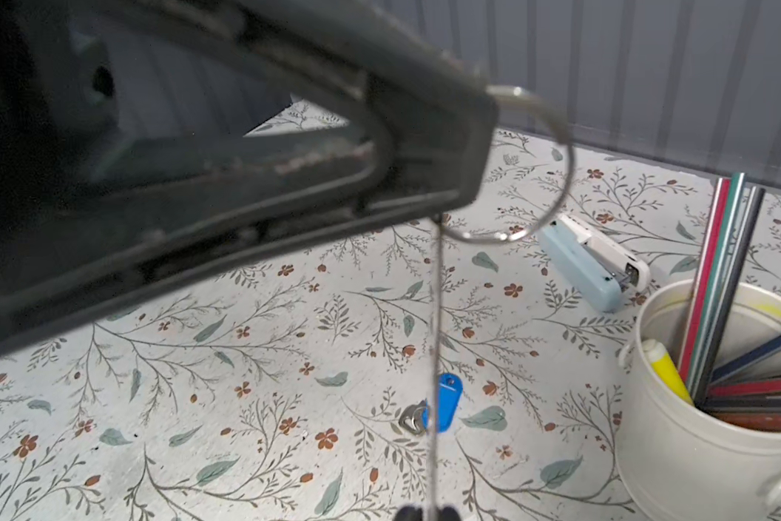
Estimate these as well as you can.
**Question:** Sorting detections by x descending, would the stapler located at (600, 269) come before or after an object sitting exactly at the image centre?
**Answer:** before

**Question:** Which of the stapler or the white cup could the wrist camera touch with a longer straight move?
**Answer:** the stapler

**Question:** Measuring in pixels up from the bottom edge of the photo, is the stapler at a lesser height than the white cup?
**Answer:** no

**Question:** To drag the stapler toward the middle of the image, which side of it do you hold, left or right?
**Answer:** left

